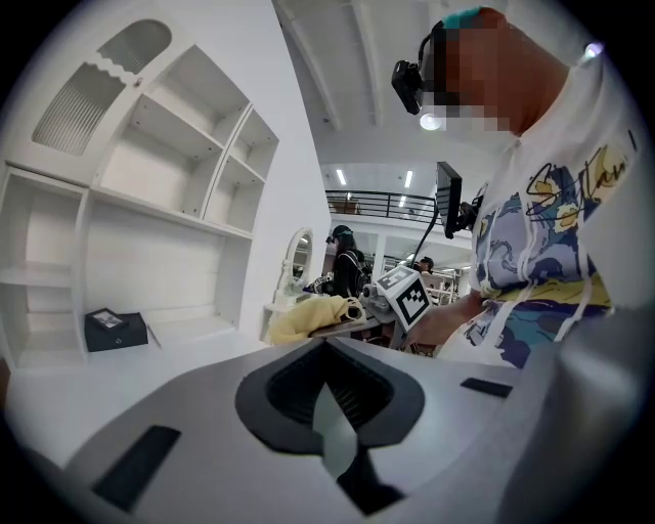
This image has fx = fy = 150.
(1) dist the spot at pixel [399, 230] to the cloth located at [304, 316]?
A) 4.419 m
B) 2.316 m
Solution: A
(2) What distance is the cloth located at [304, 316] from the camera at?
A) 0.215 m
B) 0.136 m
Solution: A
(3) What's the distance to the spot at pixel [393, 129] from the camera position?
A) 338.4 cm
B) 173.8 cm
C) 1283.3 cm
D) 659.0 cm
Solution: A
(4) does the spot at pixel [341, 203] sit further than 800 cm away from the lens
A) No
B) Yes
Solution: A
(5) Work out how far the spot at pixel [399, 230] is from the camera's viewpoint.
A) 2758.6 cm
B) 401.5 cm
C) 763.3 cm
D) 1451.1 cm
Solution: B
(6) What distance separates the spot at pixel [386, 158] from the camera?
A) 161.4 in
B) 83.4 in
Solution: A
